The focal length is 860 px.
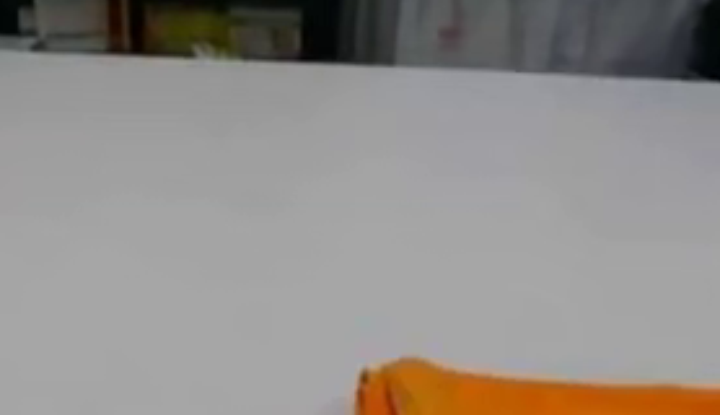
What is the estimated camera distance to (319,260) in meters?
0.412

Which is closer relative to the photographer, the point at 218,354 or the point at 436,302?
the point at 218,354

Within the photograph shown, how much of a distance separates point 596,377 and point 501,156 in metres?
0.222

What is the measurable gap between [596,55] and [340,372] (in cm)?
179.9

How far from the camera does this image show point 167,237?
417 mm

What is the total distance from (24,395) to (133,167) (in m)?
0.202

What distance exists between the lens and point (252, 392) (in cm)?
31.7

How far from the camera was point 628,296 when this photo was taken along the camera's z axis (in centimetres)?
40.5

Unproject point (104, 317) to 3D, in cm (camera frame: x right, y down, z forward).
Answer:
(-10.7, 4.6, 35.4)

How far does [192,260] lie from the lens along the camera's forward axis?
0.401 meters

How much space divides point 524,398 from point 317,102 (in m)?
0.340

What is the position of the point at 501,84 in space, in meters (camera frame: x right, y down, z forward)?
(0.108, -0.092, 0.674)

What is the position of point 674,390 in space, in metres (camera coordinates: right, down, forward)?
(0.117, 0.068, 0.313)

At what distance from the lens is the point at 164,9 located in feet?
5.710

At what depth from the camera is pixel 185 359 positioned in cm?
33.3

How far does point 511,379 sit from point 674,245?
19.2cm

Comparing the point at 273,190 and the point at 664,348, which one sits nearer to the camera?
the point at 664,348

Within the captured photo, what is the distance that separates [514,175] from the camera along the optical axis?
1.710 ft

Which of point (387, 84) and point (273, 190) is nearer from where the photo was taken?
point (273, 190)

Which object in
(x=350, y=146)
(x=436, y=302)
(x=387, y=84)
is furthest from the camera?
(x=387, y=84)

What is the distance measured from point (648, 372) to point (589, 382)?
0.095ft

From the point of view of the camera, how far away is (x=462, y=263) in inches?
16.58

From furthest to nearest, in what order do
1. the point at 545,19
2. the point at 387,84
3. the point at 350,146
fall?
the point at 545,19, the point at 387,84, the point at 350,146
